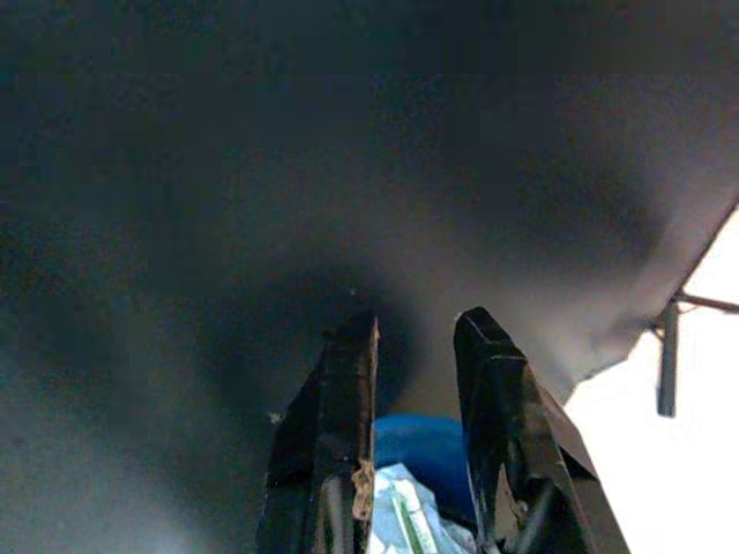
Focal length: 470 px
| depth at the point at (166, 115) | 21.5 cm |
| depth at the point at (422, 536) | 52.9 cm |
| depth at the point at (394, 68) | 25.5 cm |
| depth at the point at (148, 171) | 22.7 cm |
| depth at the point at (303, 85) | 23.7 cm |
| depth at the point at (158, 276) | 27.1 cm |
